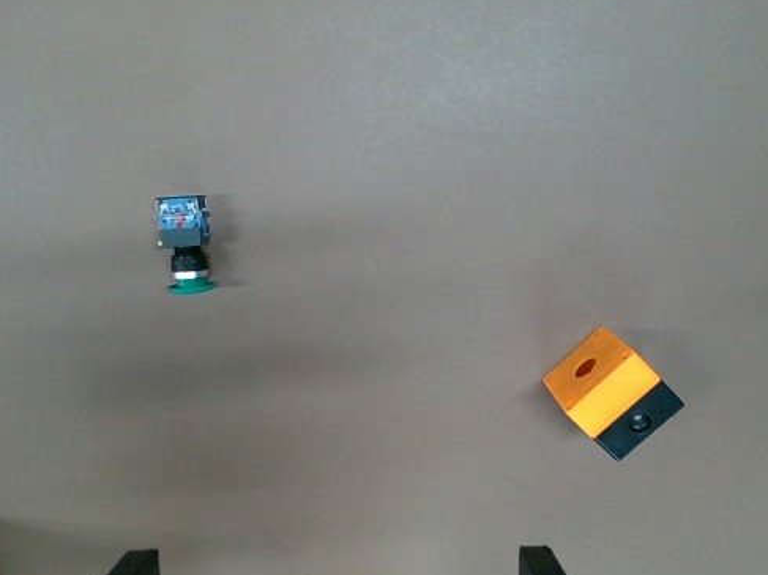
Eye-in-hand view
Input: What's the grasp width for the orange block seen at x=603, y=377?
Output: approximately 70 mm
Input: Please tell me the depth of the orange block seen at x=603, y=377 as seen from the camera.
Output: approximately 478 mm
